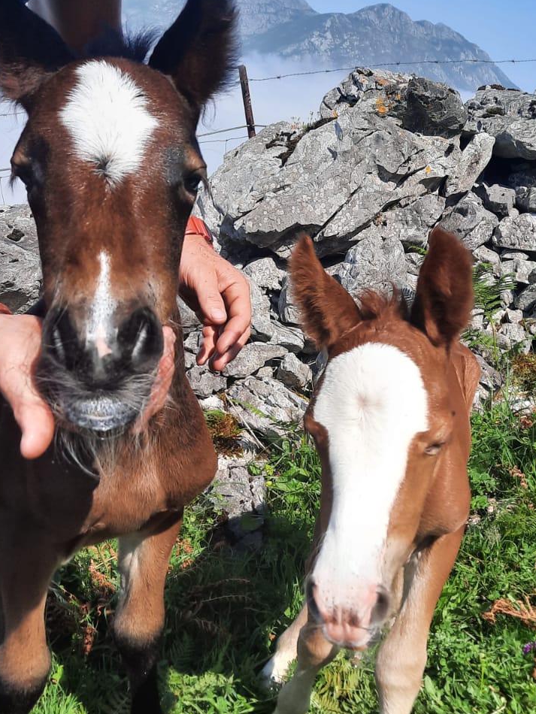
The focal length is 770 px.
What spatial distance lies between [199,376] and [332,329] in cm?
278

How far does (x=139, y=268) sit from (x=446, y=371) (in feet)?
3.48

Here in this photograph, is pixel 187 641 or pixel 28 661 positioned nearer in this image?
pixel 28 661

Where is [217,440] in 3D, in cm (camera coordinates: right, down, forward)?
(-31, 52, 472)

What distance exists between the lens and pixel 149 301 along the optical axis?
1560 millimetres

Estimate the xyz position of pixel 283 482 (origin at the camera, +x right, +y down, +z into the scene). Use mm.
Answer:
(85, 700, 4205)

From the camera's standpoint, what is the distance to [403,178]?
604cm

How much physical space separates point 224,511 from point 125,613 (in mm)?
1679

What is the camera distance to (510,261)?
5.59 meters

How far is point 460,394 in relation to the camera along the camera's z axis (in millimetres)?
2660

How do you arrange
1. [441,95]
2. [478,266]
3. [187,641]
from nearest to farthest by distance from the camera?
[187,641] → [478,266] → [441,95]

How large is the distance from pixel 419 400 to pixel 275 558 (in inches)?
80.9

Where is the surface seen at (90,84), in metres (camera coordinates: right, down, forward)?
(-0.38, -0.58, 1.74)

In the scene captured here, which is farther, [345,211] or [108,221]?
[345,211]

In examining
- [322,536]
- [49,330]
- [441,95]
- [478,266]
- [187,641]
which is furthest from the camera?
[441,95]

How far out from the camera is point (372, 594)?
69.9 inches

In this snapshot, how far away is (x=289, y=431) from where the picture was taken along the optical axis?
4.61 meters

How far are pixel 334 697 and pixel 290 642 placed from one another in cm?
29

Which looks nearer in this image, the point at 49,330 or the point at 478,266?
the point at 49,330

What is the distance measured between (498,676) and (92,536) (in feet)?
5.45

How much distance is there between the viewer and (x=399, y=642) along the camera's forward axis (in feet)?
7.76

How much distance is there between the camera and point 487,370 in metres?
4.82

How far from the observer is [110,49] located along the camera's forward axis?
1993mm
